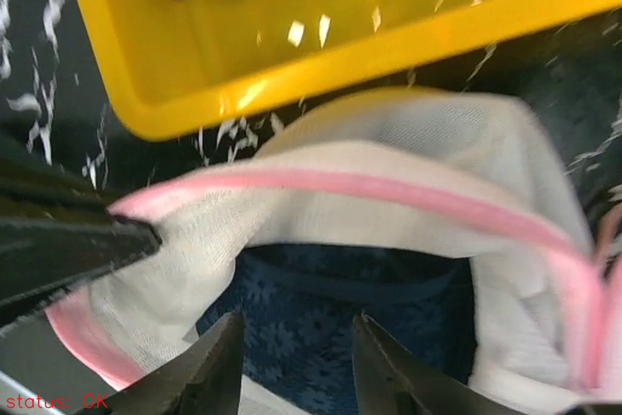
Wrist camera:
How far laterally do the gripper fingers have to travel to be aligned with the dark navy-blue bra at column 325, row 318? Maybe 11 mm right.
